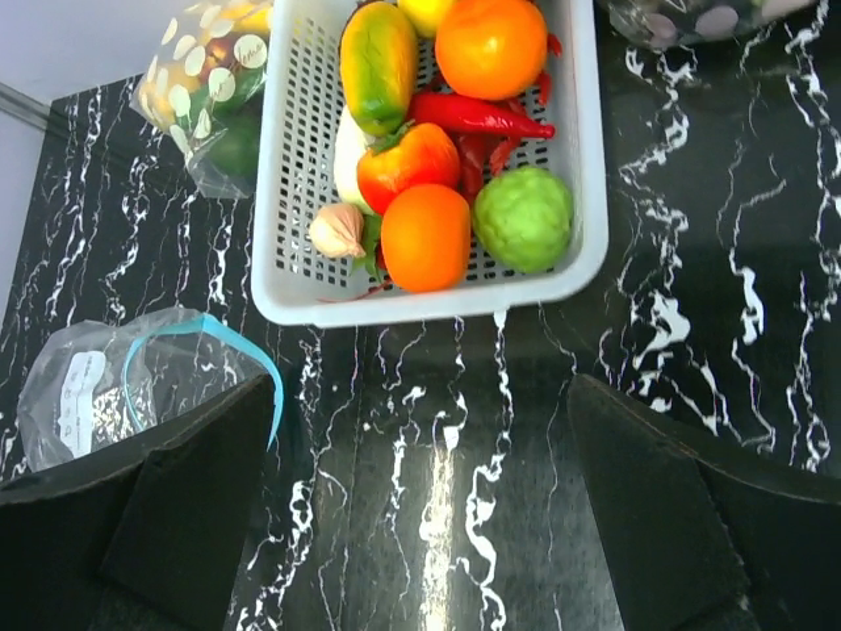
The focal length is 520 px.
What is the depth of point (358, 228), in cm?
42.2
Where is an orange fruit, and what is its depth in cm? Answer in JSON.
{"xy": [425, 235], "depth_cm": 33.6}
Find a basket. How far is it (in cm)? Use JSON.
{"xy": [298, 285], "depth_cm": 42.2}
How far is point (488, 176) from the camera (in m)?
0.414
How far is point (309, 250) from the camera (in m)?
0.443
